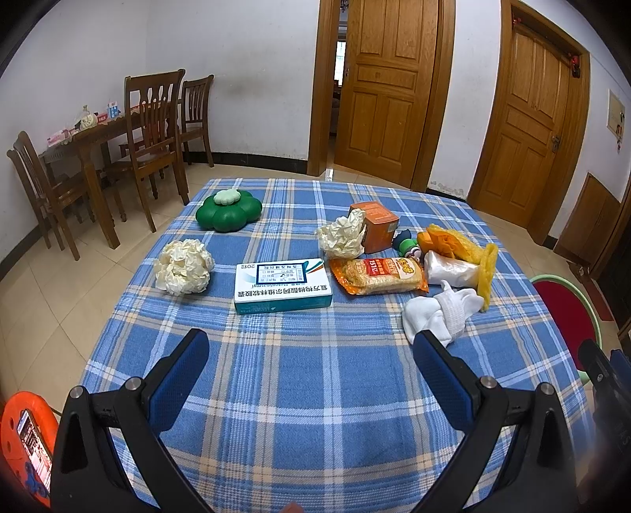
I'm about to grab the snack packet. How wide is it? about 3.8 cm
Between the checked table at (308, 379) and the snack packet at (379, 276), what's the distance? about 12.3 cm
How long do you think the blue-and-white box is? about 8.9 cm
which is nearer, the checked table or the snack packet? the checked table
